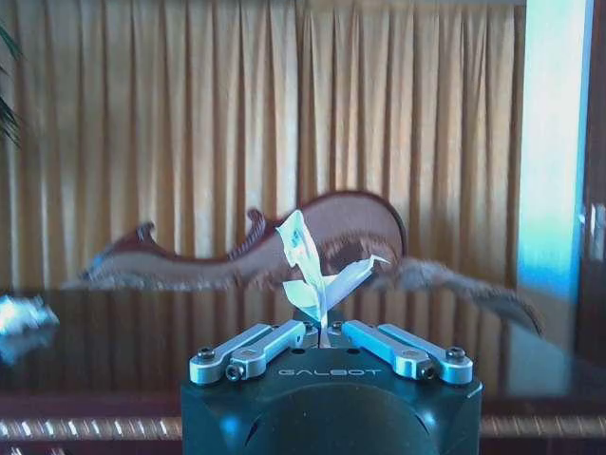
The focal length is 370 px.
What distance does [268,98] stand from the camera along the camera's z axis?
245.9 cm

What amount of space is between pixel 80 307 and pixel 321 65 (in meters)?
2.28

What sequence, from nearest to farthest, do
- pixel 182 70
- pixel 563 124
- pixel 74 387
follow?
pixel 74 387
pixel 563 124
pixel 182 70

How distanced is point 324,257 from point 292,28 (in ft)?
5.35

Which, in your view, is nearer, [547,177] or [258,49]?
[547,177]

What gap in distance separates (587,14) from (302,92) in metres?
1.50

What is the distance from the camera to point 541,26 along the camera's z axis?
78.91 inches

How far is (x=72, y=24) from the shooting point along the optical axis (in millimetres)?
2370

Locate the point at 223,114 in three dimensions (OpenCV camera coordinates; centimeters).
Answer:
(-52.3, -74.6, 244.9)

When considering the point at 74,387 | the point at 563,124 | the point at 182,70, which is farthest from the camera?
the point at 182,70

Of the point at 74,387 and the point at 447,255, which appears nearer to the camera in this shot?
the point at 74,387

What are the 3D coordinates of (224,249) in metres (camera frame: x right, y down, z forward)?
(-0.525, 0.146, 2.489)

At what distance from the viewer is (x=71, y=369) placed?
401 millimetres

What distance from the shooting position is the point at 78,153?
2423 mm

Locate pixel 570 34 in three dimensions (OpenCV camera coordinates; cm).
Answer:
(127.4, -92.1, 178.2)

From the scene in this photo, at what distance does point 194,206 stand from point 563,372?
232.3 centimetres

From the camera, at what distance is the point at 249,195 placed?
8.141ft

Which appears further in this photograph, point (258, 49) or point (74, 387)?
point (258, 49)

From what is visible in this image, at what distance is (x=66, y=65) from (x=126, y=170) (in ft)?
2.53

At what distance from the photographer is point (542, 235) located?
1.97 meters

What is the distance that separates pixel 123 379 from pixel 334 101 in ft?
7.87

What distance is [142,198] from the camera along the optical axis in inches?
96.97

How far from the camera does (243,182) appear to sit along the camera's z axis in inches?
97.91
